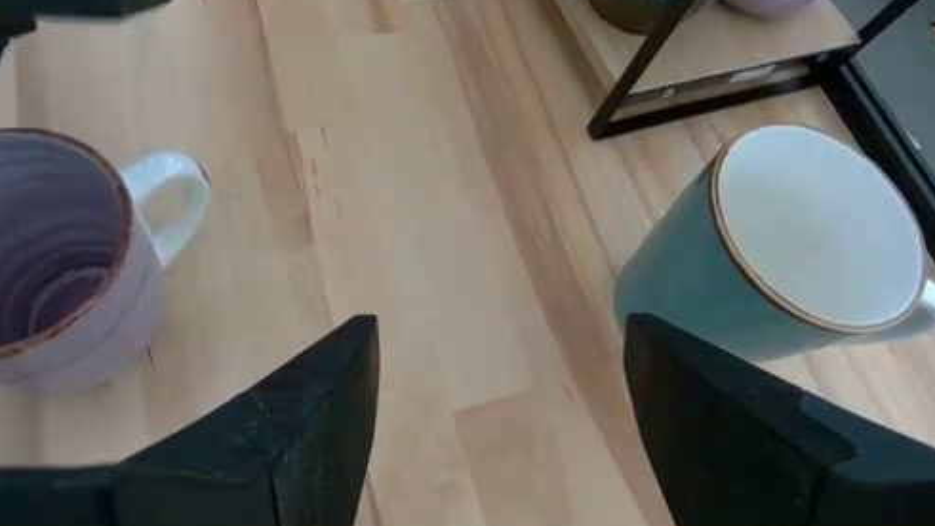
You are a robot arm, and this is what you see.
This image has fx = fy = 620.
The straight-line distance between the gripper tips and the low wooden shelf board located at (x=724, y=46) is 35 cm.
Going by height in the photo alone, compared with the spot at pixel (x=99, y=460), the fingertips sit higher.
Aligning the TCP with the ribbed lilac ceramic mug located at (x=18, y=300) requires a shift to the left.
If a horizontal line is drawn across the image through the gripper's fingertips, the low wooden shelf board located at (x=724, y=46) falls above it.
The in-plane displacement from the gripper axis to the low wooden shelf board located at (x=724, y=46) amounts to 16 cm right and 3 cm up.
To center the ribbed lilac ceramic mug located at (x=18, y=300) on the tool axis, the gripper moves 21 cm left and 7 cm down.
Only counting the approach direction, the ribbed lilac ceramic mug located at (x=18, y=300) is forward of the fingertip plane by 15 cm.
